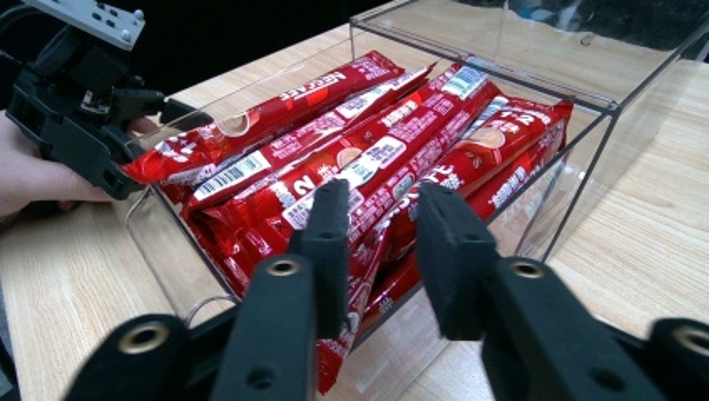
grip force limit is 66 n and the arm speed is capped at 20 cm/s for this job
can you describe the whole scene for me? a clear box holding a pile of red stick packets sits on a light wood-look tabletop, with dark gripper jaws in the foreground. on the left, a hand is near another black mechanical device with a pale metal plate. the background behind the table is mostly dark.
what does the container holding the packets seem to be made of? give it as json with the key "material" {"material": "clear plastic"}
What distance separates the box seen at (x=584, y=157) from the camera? 15.4 cm
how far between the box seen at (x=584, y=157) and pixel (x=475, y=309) 11.3 cm
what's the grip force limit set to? 66 n
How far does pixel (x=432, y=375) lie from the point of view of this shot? 17.9 cm
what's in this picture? a robot gripper is reaching toward a clear box full of red nescafe stick packets on a wooden table.
